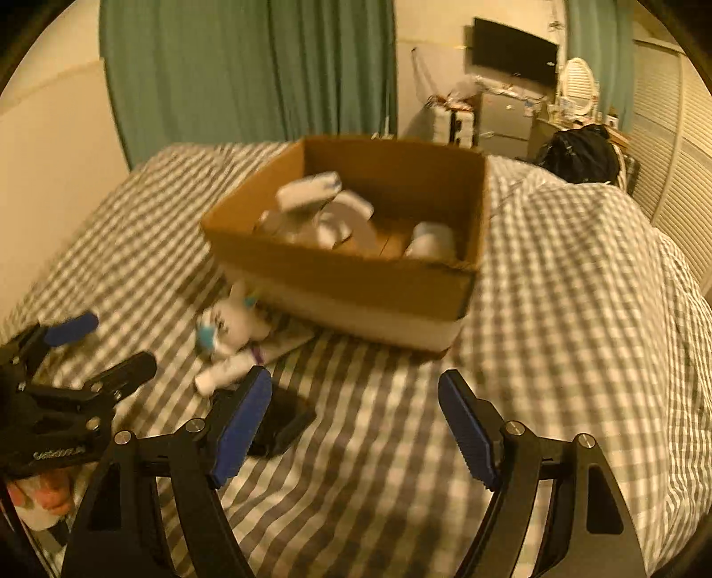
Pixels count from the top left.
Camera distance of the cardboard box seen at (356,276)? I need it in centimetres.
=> 16.1cm
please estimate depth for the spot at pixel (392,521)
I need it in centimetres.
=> 10.4cm
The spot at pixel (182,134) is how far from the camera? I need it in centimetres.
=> 82.9cm
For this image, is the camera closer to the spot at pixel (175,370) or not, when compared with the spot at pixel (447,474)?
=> no
